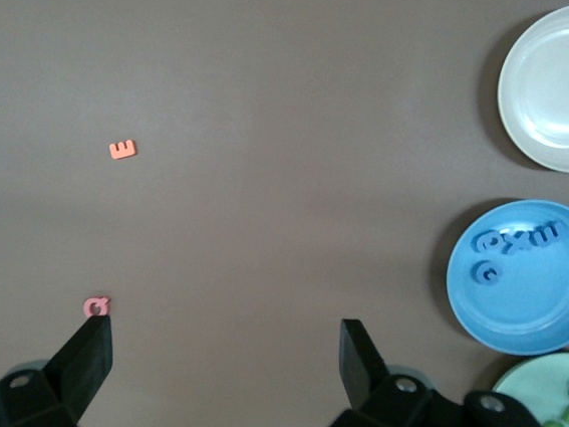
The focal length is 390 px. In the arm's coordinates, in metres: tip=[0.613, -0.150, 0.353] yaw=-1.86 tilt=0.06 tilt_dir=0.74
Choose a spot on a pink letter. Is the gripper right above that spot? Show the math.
Pink letter: at (96, 305)
Where the gripper would land: (258, 221)
Gap right in the image ≈ -0.227 m
Gap up in the image ≈ -0.116 m
Image right, in the arm's axes = (cos(yaw), sin(yaw)) = (cos(-1.86), sin(-1.86)) = (-0.285, -0.958)
Image up, in the arm's axes = (-sin(yaw), cos(yaw)) = (0.958, -0.285)
Move = gap right · image right + gap up · image up = -0.227 · (-0.285, -0.958) + (-0.116) · (0.958, -0.285) = (-0.046, 0.251) m
Goal = tip + move = (0.613, -0.150) + (-0.046, 0.251) = (0.567, 0.101) m
Distance to move = √((-0.046)² + 0.251²) = 0.255 m
Lined up (within 0.02 m)? 0.255 ≥ 0.02, so no
